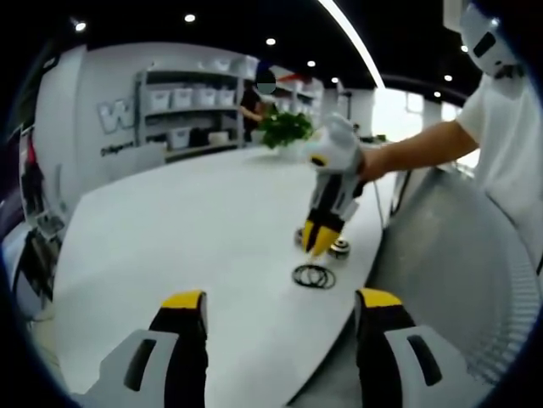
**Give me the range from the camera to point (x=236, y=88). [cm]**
242 centimeters

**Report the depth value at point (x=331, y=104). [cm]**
437 centimeters

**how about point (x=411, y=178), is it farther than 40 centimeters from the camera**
Yes

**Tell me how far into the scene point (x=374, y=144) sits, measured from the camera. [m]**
3.46 meters

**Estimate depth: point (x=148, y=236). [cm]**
32 centimeters

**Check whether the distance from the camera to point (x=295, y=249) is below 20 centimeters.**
No

